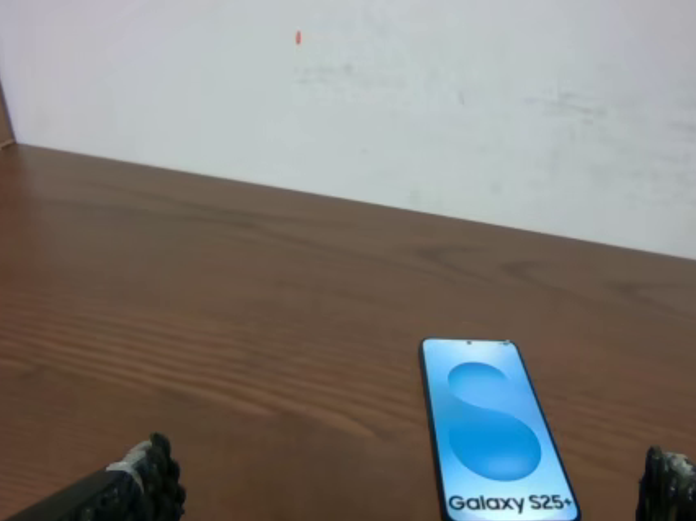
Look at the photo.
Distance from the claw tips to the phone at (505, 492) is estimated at 8.4 in.
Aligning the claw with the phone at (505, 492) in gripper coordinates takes 2.0 in to the right and 6.0 in down.
